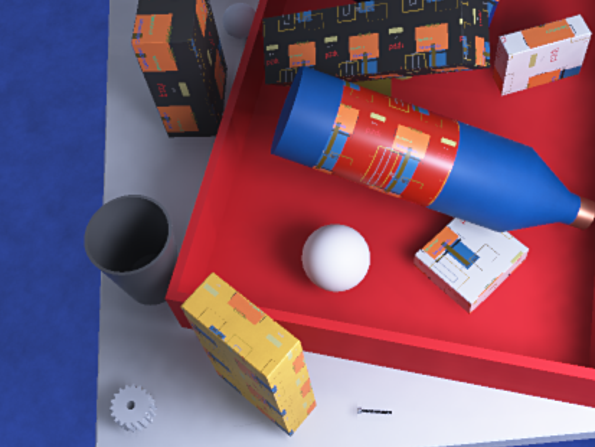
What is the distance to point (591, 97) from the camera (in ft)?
3.125

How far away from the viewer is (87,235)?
0.813 meters

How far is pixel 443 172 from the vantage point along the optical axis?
0.783 meters

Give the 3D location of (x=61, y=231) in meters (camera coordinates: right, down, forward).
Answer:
(-0.514, 0.017, 1.845)

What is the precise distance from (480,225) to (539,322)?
10.9cm

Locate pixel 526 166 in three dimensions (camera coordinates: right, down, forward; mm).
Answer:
(210, -53, 798)

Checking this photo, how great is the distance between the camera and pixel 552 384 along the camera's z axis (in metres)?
0.772

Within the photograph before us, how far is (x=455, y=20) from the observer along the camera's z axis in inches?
30.45

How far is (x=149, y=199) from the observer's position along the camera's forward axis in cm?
82.5

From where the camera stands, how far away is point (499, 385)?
0.808 meters

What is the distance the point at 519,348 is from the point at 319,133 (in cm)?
28.2

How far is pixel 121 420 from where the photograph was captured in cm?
81.4

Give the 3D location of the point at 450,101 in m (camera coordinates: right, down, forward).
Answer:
(0.171, -0.137, 0.967)

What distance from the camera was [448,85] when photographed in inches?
38.48
